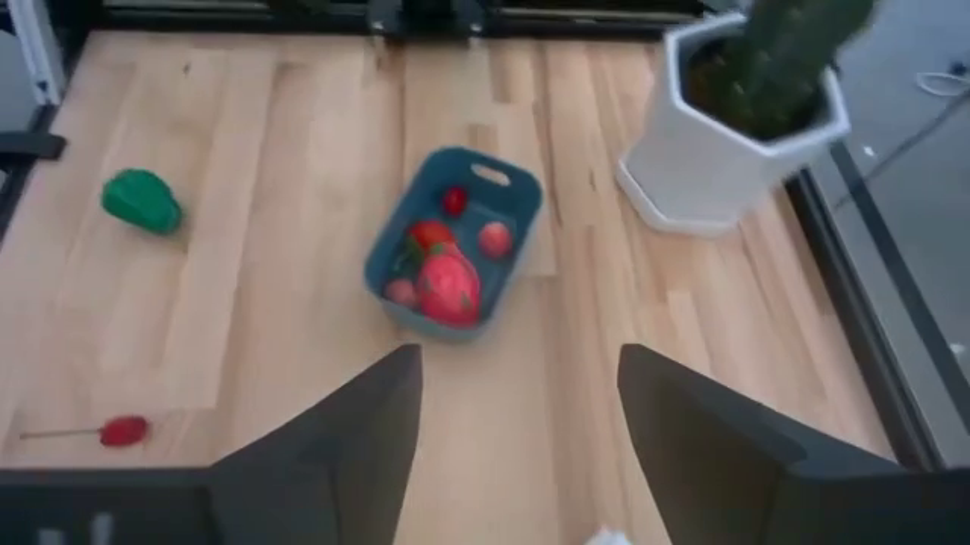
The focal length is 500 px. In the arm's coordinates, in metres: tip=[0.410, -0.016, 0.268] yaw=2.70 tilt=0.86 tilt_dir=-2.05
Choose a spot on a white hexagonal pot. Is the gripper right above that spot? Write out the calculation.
White hexagonal pot: pixel (744, 129)
Going straight down, the gripper lands at: (478, 487)
Error right in the image: about 0.194 m
Error up in the image: about 0.239 m
Image right, in the arm's axes = (cos(yaw), sin(yaw)) = (cos(2.70), sin(2.70)) = (-0.904, 0.427)
Image up, in the arm's axes = (-sin(yaw), cos(yaw)) = (-0.427, -0.904)
Move = error right * image right + error up * image up = 0.194 * (-0.904, 0.427) + 0.239 * (-0.427, -0.904) = (-0.277, -0.133) m
Goal = tip + move = (0.410, -0.016) + (-0.277, -0.133) = (0.133, -0.149) m
Distance to move = sqrt((-0.277)^2 + (-0.133)^2) = 0.307 m
Lined up (within 0.02 m)? 0.307 >= 0.02, so no
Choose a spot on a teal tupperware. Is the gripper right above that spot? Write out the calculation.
Teal tupperware: pixel (506, 194)
Going straight down, the gripper lands at: (478, 487)
Error right in the image: about 0.022 m
Error up in the image: about 0.237 m
Image right, in the arm's axes = (cos(yaw), sin(yaw)) = (cos(2.70), sin(2.70)) = (-0.904, 0.427)
Image up, in the arm's axes = (-sin(yaw), cos(yaw)) = (-0.427, -0.904)
Move = error right * image right + error up * image up = 0.022 * (-0.904, 0.427) + 0.237 * (-0.427, -0.904) = (-0.121, -0.205) m
Goal = tip + move = (0.410, -0.016) + (-0.121, -0.205) = (0.289, -0.221) m
Distance to move = sqrt((-0.121)^2 + (-0.205)^2) = 0.238 m
Lined up (within 0.02 m)? 0.238 >= 0.02, so no
